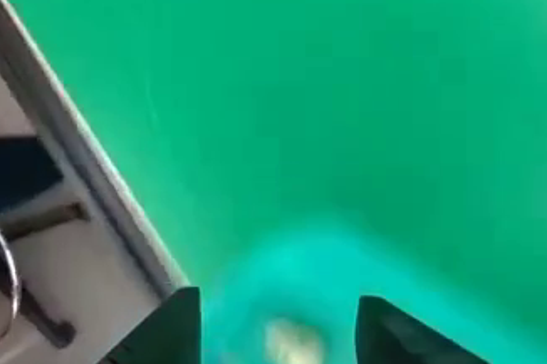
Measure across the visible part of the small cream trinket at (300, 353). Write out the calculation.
Physical size ≈ 2.8 cm
Edges: (264, 353), (328, 353)
Size in pixels = 328 − 264 = 64 px
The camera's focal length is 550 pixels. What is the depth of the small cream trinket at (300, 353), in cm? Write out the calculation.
Depth = focal length × physical size / size in pixels = 550 × 2.8 / 64 = 24.1 cm
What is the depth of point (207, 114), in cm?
21.6
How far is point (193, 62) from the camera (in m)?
0.212
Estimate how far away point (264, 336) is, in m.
0.239
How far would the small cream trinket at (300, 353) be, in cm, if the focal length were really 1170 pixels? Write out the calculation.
Depth = focal length × physical size / size in pixels = 1170 × 2.8 / 64 = 51.2 cm
